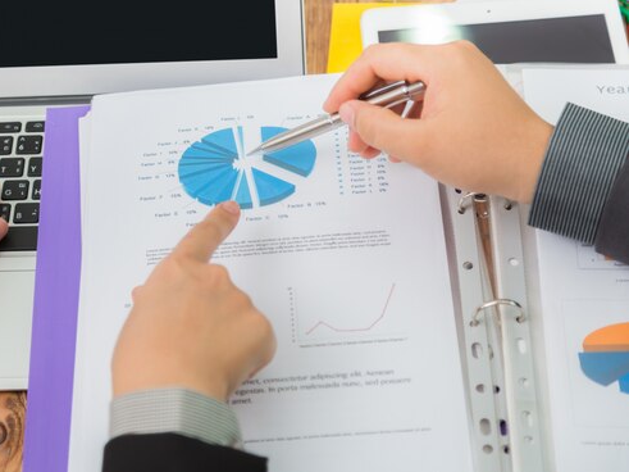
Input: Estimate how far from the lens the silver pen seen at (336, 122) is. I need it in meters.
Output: 0.675 m
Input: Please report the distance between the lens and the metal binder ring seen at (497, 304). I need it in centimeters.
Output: 63.1 cm
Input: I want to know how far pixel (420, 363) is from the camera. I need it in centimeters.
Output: 62.7 cm
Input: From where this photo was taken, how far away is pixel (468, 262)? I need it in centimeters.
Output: 65.1 cm
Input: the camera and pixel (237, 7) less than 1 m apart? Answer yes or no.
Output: yes
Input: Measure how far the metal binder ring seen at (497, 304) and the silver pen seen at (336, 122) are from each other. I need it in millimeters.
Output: 144 mm
